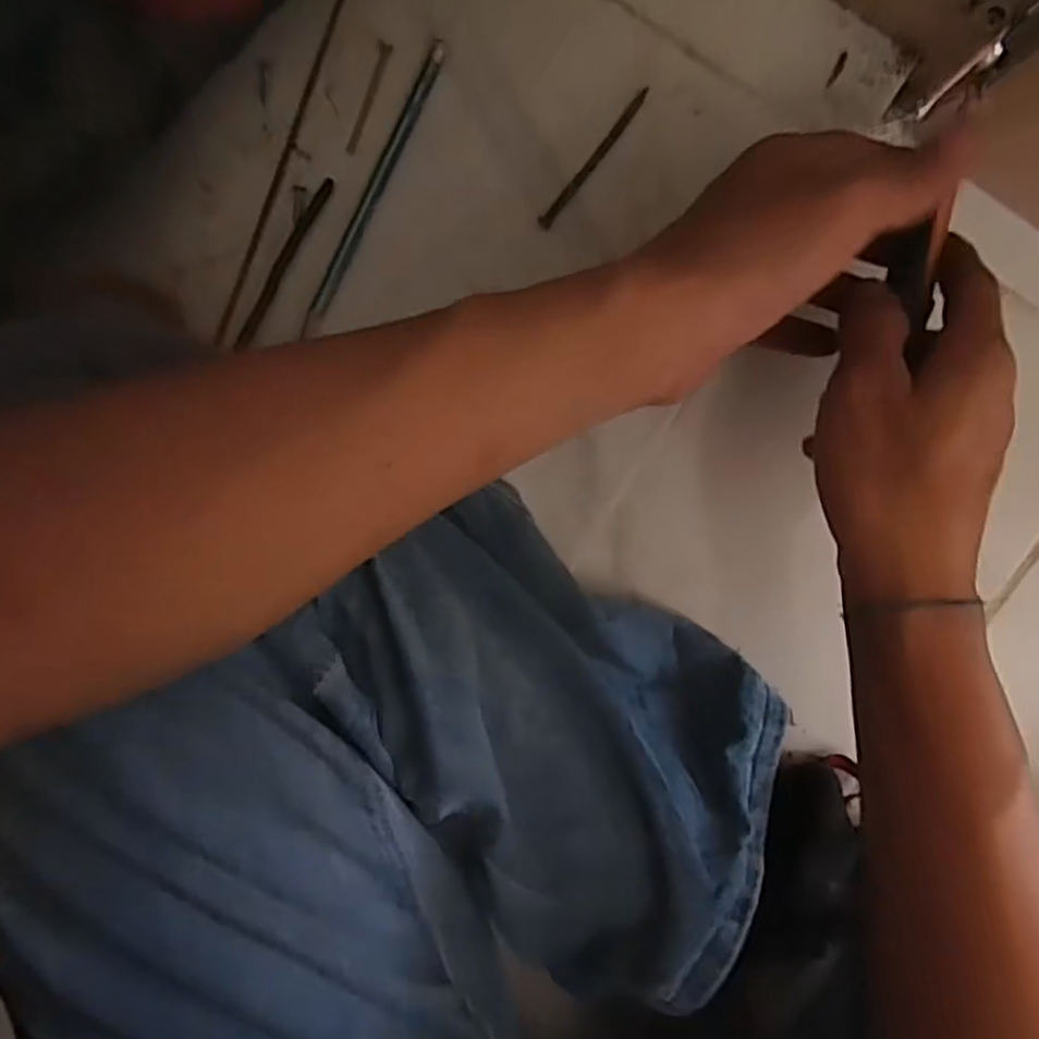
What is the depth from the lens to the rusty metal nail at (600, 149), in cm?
34.8
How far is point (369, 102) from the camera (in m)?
0.350
